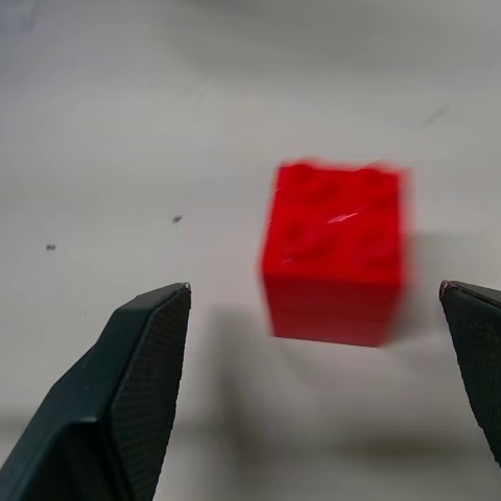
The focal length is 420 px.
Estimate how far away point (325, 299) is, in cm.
9.0
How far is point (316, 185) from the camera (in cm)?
9.2
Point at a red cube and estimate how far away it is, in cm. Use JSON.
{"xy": [332, 256], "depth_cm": 8.4}
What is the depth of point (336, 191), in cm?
9.1
